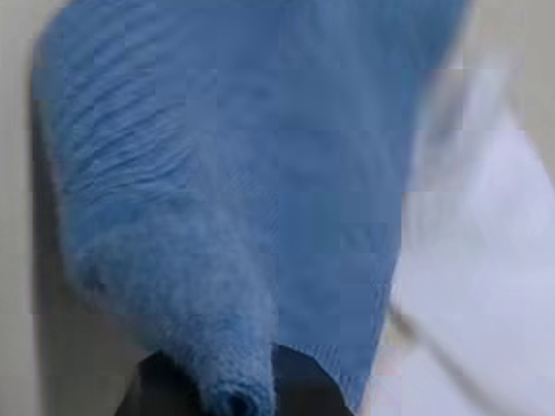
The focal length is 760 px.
**Question:** In this image, is point (x=52, y=52) over 10 inches away from the camera? Reply YES or NO.
**Answer:** NO.

**Question:** Is point (x=554, y=2) nearer to the point the photo was taken from than point (x=325, y=378)? Reply YES or NO.
**Answer:** NO.

**Question:** Point (x=367, y=6) — depth? Report lengths in inches. Use a full sentence.
**Answer:** The picture puts point (x=367, y=6) at a depth of 7 inches.

